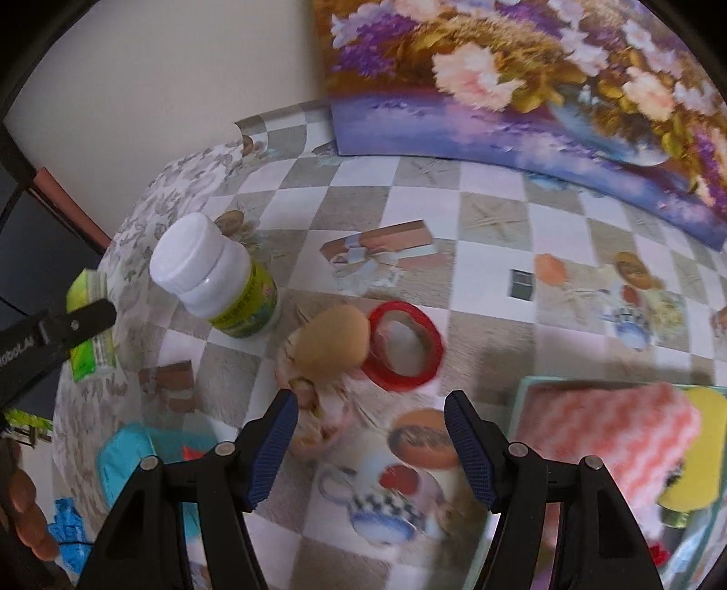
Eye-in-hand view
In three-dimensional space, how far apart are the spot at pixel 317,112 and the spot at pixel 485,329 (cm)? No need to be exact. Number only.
33
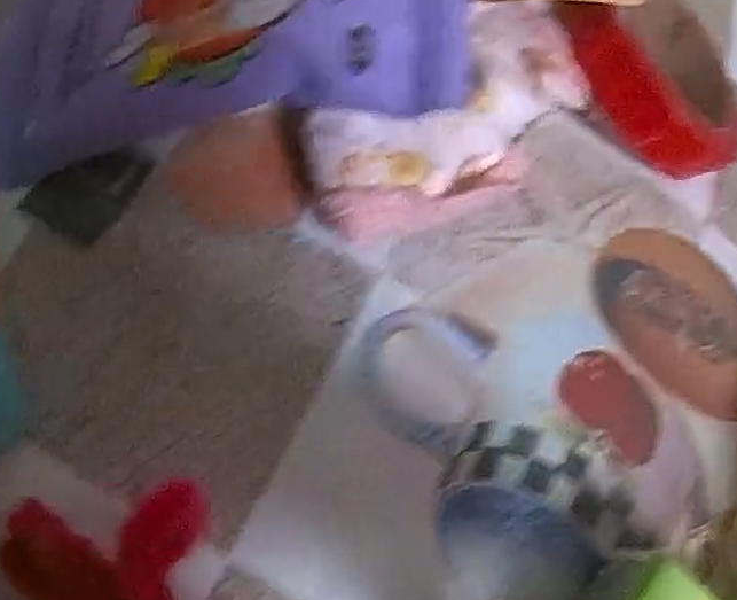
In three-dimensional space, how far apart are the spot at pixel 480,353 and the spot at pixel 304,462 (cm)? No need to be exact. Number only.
4
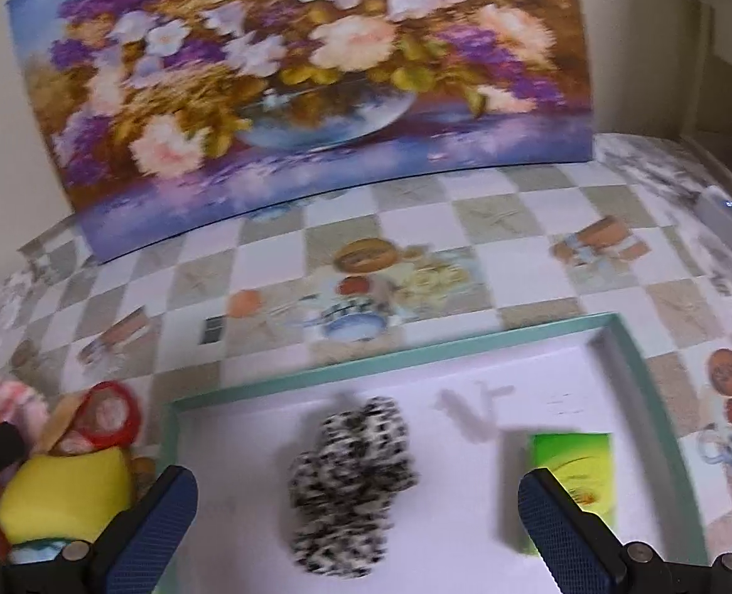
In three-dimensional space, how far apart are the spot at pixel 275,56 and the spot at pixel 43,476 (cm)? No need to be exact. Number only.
39
